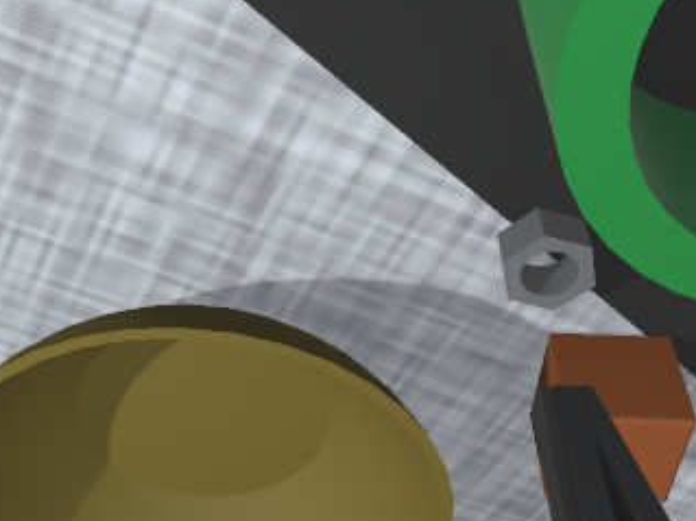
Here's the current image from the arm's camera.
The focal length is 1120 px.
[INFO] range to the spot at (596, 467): 13 cm
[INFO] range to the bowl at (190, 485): 31 cm
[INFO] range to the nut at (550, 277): 26 cm
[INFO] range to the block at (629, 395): 26 cm
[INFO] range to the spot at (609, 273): 26 cm
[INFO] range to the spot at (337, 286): 26 cm
